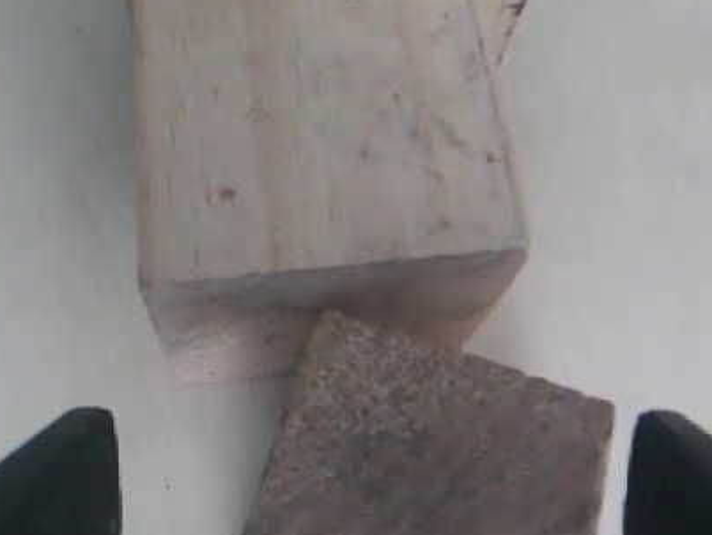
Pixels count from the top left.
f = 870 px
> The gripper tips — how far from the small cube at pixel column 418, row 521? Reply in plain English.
The straight-line distance between the gripper tips and the small cube at pixel column 418, row 521 is 1.1 centimeters.
